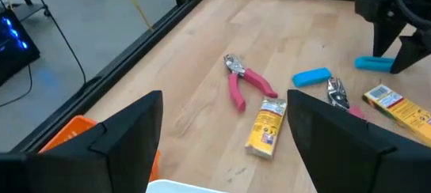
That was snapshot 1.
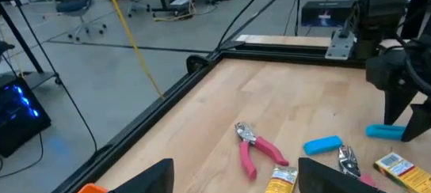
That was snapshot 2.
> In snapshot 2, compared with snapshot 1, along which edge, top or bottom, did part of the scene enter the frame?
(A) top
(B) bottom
A
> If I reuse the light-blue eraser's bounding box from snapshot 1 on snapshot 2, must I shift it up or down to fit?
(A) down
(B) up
A
